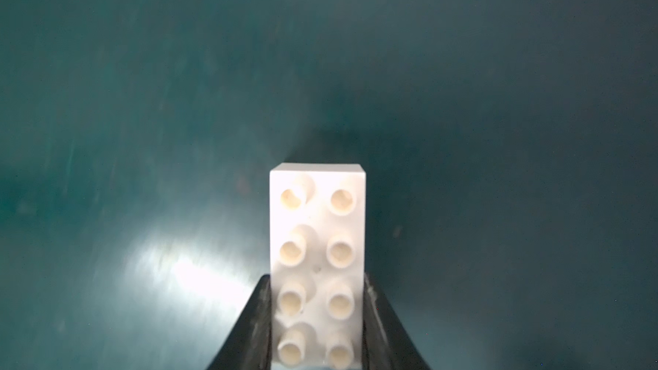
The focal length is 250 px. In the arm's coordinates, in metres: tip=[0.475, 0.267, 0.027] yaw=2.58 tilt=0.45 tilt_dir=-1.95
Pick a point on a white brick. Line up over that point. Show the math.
White brick: at (318, 223)
Spot straight below the gripper: (309, 292)
Offset right in the picture ~ 0.004 m
Offset up in the picture ~ 0.029 m
Picture right, in the arm's axes = (cos(yaw), sin(yaw)) = (cos(2.58), sin(2.58)) = (-0.846, 0.533)
Picture up, in the arm's axes = (-sin(yaw), cos(yaw)) = (-0.533, -0.846)
Move = offset right * picture right + offset up * picture up = 0.004 * (-0.846, 0.533) + 0.029 * (-0.533, -0.846) = (-0.019, -0.022) m
Target = tip + move = (0.475, 0.267) + (-0.019, -0.022) = (0.456, 0.245) m
Length of the move = sqrt((-0.019)**2 + (-0.022)**2) = 0.029 m
Lined up before moving (within 0.02 m)? 0.029 >= 0.02, so no
